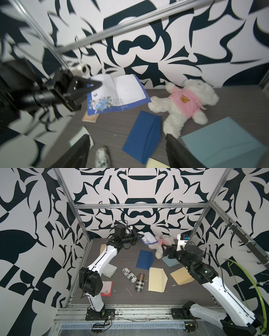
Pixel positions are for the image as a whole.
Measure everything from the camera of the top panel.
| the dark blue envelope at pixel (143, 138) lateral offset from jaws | 2.6 in right |
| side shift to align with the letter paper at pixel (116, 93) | 1.5 in left |
